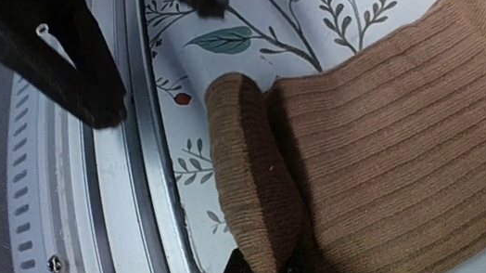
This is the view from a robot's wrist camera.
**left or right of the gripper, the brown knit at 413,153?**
Right

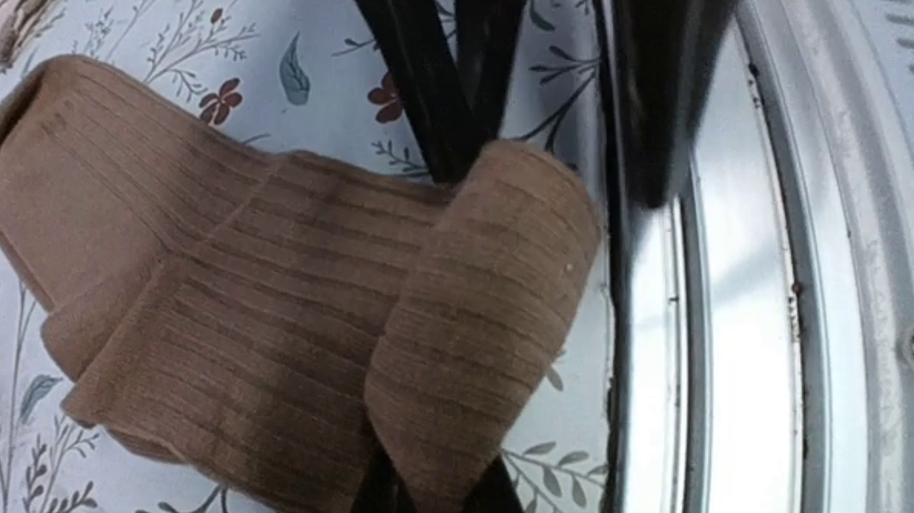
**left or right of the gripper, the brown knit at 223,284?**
Left

